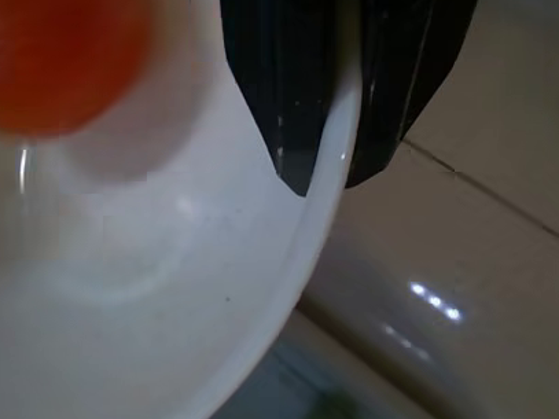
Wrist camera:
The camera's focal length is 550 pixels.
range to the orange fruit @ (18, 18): 117 millimetres
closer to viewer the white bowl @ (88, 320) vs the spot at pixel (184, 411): the spot at pixel (184, 411)
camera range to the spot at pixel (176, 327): 125 millimetres
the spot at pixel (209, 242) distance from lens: 131 millimetres
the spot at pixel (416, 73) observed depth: 74 millimetres
